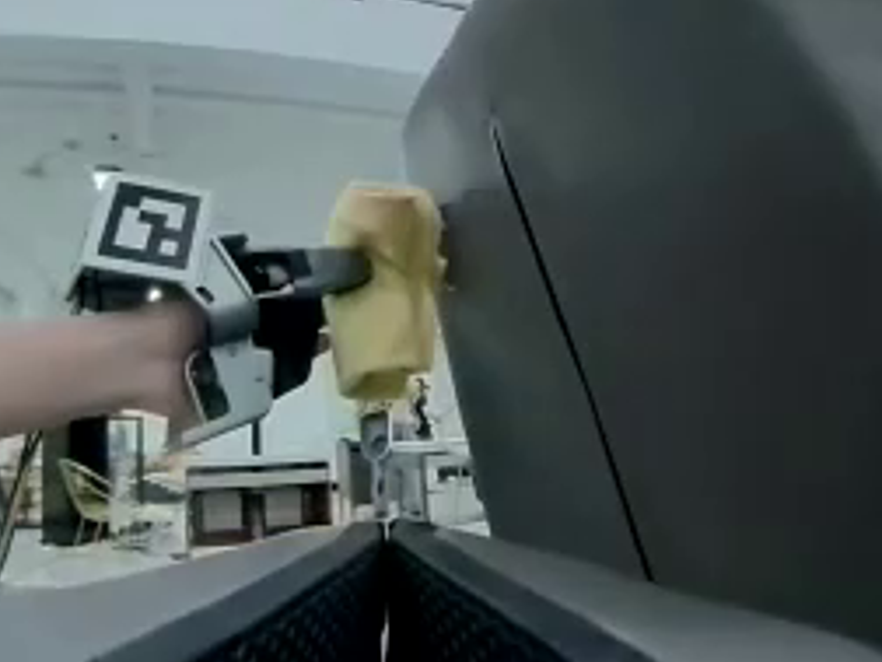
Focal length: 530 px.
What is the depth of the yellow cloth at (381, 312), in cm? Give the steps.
Real size ~ 16.8 cm
Edges: (374, 409), (391, 185)
Size in pixels = sqrt((391 - 374)**2 + (409 - 185)**2) = 225 px
Distance = focal length * real size / size in pixels = 530 * 16.8 / 225 = 39.6 cm
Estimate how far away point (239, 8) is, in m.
2.491
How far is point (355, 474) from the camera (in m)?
4.979
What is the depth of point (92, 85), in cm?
289.4
